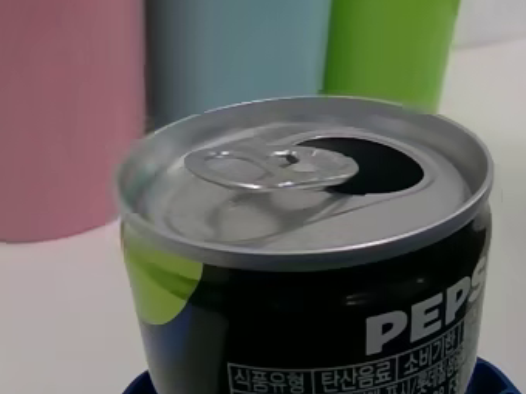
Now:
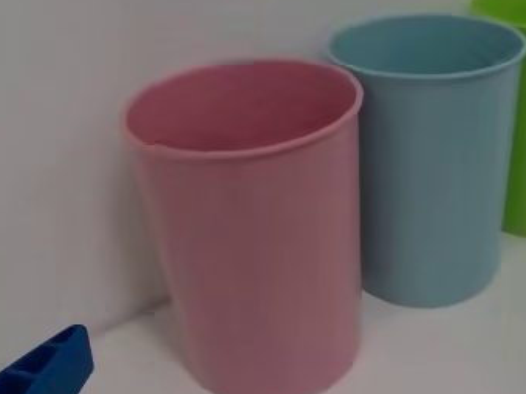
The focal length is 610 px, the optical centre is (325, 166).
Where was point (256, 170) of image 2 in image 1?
out of view
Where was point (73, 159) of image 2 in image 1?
out of view
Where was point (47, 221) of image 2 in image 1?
out of view
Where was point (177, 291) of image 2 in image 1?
out of view
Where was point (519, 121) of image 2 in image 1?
out of view
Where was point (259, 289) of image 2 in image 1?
out of view
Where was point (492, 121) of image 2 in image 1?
out of view
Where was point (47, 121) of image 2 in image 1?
out of view
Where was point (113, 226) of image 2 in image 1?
out of view
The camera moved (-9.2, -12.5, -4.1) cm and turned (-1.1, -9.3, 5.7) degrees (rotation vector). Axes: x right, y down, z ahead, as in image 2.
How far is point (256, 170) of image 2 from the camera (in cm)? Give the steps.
Match in image 1: out of view, so can't triangulate
Depth: about 35.7 cm
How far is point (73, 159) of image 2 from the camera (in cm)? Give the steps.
Match in image 1: out of view, so can't triangulate
Depth: about 47.2 cm
